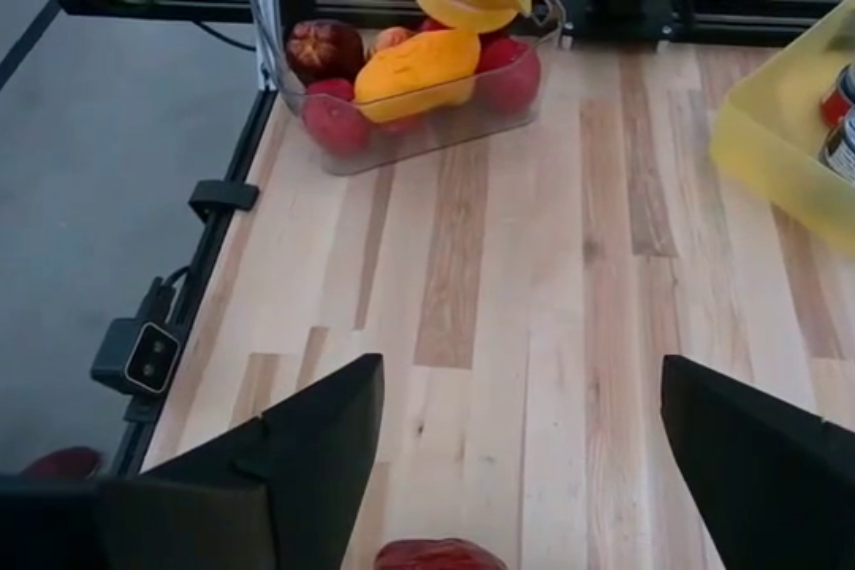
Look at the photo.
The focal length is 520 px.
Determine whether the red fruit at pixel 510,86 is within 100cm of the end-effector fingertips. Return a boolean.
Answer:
true
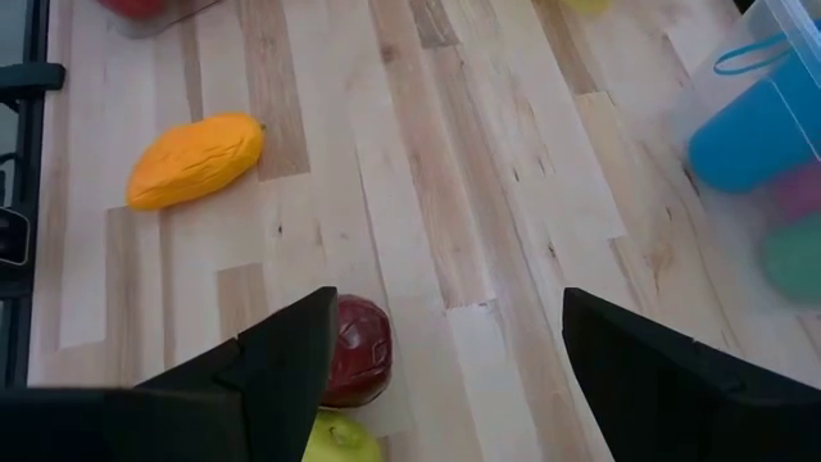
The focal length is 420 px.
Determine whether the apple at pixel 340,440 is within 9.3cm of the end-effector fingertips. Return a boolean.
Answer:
false
